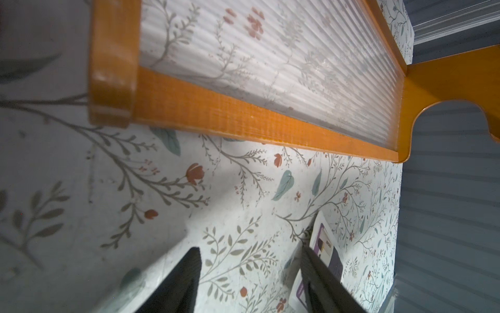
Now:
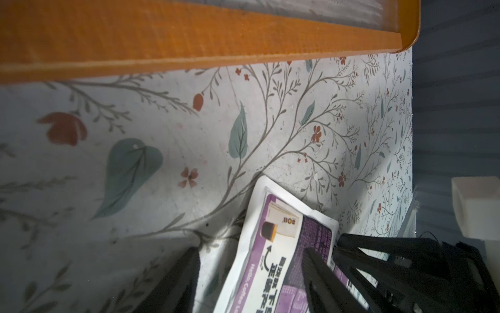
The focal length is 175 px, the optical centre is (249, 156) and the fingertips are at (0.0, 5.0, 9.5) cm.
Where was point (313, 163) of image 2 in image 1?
[340, 215]
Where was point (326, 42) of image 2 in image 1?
[365, 151]
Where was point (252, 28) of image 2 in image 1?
[344, 141]
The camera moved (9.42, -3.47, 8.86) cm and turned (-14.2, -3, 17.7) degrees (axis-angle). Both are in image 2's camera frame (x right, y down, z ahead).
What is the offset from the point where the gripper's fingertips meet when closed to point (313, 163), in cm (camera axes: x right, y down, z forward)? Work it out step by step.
In image 1: (340, 215)
Lens distortion: small
With the camera's turn undone = (340, 215) rotated by (14.2, 3, -17.7) degrees = (356, 140)
Shift in x = 356 - 313 = 43 px
Pixels from centre = 356 - 249 = 107 px
Depth = (focal length * move right - pixels from centre * move ahead) / shift = (175 * 9.42 - 107 * 8.86) / 43 = (1648.5 - 948.02) / 43 = 700.48 / 43 = 16.3 cm
Right of the camera = (x - centre x) * depth / focal length = (313 - 249) * 16.3 / 175 = 6.0 cm
Down from the camera = (y - centre y) * depth / focal length = (163 - 156) * 16.3 / 175 = 0.7 cm
Offset = (right, down, depth) - fingertips = (6.0, 0.7, 16.3) - (0.0, 5.0, 9.5) = (6.0, -4.3, 6.8) cm
Would closing now pinch that exact spot? no
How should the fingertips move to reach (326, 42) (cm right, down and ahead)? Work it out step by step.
In image 1: (365, 151)
Lens distortion: small
With the camera's turn undone = (365, 151) rotated by (14.2, 3, -17.7) degrees = (372, 65)
Shift in x = 372 - 326 = 46 px
Pixels from centre = 372 - 249 = 123 px
Depth = (focal length * move right - pixels from centre * move ahead) / shift = (175 * 9.42 - 123 * 8.86) / 46 = (1648.5 - 1089.78) / 46 = 558.72 / 46 = 12.1 cm
Right of the camera ~ 5.4 cm
Down from the camera ~ -7.3 cm
Offset = (right, down, depth) - fingertips = (5.4, -7.3, 12.1) - (0.0, 5.0, 9.5) = (5.4, -12.3, 2.6) cm
Would closing now pinch that exact spot? no
